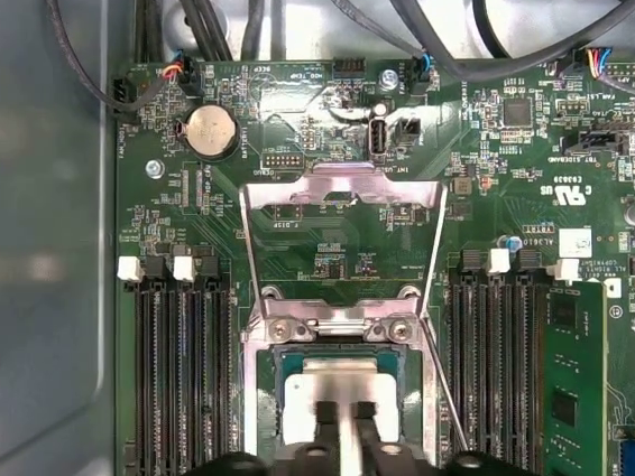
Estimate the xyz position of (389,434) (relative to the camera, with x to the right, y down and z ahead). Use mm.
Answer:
(27, 73, 163)

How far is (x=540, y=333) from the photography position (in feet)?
0.55

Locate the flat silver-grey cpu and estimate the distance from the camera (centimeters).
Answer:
(305, 390), 16.5 centimeters

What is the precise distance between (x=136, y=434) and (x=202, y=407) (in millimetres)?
29

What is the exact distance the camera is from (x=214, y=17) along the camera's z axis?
0.19 meters

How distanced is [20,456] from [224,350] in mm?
72

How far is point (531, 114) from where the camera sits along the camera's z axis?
0.586 feet

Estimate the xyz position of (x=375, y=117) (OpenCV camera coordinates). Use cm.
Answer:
(2.2, -4.6, 17.0)

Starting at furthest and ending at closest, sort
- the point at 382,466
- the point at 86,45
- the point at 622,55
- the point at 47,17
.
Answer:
the point at 622,55, the point at 86,45, the point at 47,17, the point at 382,466

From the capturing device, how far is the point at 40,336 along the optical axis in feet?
0.45

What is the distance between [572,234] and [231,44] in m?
0.17

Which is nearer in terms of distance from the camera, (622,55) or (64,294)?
(64,294)

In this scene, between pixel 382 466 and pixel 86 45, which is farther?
pixel 86 45

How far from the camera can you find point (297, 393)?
0.17 meters

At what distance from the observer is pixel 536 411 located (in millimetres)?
167

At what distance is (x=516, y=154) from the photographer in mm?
178

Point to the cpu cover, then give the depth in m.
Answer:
(344,185), 0.173 m

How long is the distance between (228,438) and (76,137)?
0.415ft

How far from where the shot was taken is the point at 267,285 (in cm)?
17.7
